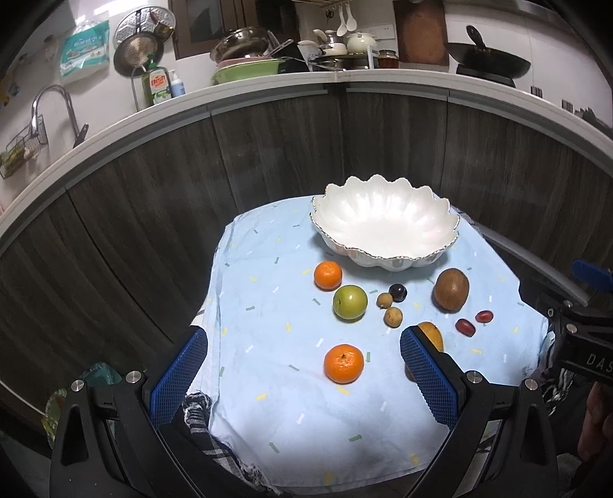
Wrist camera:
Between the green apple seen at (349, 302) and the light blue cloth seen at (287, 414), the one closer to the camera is the light blue cloth.
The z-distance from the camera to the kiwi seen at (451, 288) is 28 cm.
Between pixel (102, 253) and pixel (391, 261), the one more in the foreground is pixel (391, 261).
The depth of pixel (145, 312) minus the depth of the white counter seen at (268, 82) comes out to 10 cm.
